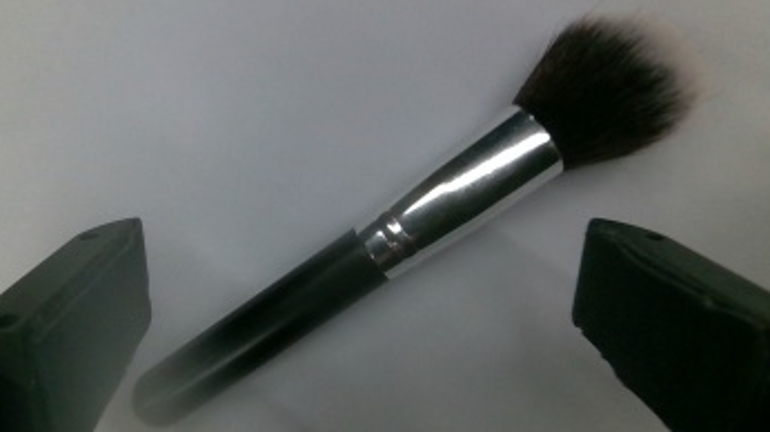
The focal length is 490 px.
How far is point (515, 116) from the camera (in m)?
0.115
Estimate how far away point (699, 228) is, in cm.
12.2
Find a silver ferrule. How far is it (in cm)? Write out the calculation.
Pixel: (510, 163)
Opposite edges: (376, 259), (547, 131)
Size in pixels = sqrt((547 - 376)**2 + (259 - 131)**2) = 214 px
True size ~ 5.0 cm
Depth = focal length * true size / size in pixels = 490 * 5.0 / 214 = 11.4 cm
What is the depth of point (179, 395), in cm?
12.8
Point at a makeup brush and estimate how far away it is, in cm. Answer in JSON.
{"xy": [604, 96], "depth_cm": 10.7}
